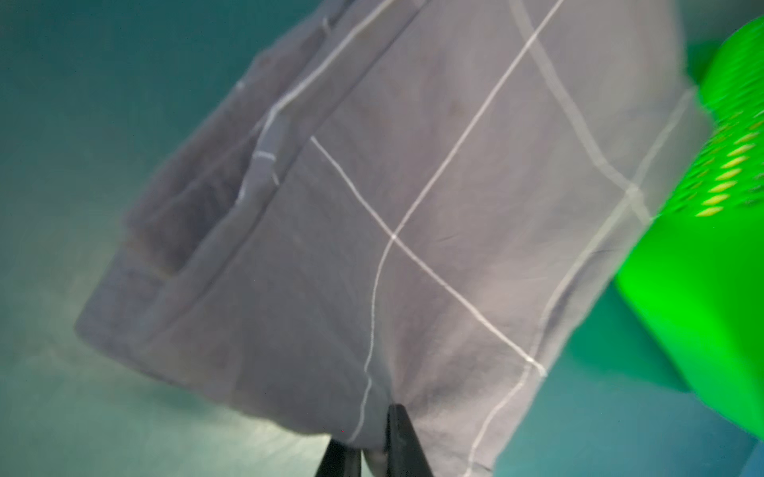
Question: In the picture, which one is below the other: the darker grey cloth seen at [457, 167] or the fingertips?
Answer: The fingertips appear below the darker grey cloth seen at [457, 167] in the picture.

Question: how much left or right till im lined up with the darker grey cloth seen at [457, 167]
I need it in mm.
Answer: That's 33 millimetres right.

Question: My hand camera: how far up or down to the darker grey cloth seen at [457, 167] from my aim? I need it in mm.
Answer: A correction of 64 millimetres up.

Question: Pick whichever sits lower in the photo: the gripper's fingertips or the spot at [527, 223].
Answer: The gripper's fingertips are lower in the photo.

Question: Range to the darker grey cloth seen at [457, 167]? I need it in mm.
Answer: About 112 millimetres.

